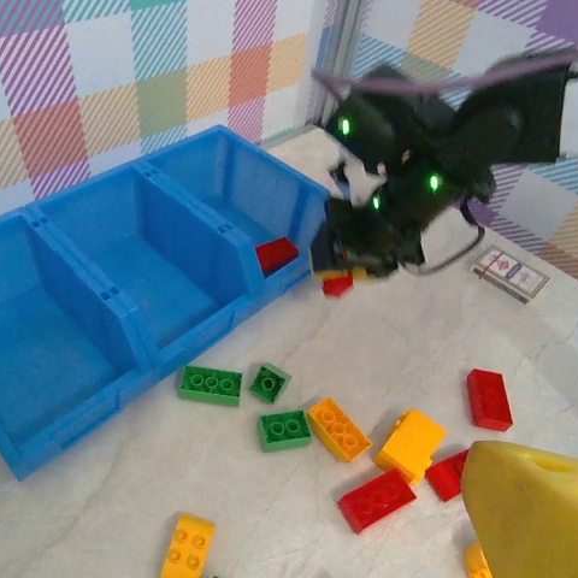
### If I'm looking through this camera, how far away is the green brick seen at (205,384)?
510 mm

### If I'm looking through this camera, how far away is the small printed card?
662 mm

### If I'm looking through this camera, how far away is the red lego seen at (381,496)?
430 mm

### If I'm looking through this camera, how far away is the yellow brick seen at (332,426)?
478 mm

